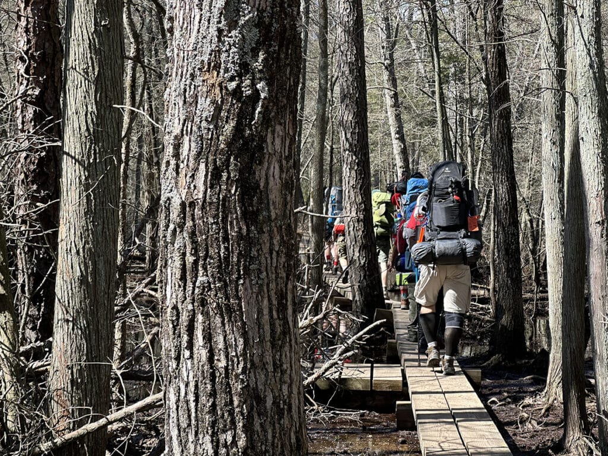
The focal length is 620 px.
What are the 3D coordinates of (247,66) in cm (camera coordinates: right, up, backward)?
(-21, 61, -233)

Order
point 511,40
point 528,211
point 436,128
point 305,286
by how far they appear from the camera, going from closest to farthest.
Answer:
point 305,286, point 511,40, point 528,211, point 436,128

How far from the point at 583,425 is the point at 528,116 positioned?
16494mm

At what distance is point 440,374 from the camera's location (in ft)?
22.5

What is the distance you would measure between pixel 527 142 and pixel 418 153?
1222 centimetres

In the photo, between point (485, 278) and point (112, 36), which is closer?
point (112, 36)

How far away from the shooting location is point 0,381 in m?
4.54

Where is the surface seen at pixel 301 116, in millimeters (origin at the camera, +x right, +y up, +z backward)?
(-51, 2134, -11773)

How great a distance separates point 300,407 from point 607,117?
4335 mm

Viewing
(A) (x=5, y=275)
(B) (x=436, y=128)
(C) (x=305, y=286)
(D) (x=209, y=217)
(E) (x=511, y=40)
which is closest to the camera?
(D) (x=209, y=217)

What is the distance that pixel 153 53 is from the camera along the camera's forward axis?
12.8 meters

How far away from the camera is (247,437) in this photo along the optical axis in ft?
7.71

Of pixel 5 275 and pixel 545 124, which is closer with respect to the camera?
pixel 5 275

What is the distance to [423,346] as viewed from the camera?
7562mm

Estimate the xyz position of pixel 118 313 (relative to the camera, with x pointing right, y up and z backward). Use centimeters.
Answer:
(-188, -87, -625)

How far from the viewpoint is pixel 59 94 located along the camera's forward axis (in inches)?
241

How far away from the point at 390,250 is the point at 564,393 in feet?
18.7

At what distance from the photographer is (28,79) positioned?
236 inches

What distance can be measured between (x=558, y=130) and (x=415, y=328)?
10.3 feet

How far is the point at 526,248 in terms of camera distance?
56.7 ft

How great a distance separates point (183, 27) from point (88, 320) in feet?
9.85

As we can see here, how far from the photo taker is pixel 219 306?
234 centimetres

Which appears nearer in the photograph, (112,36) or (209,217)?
(209,217)
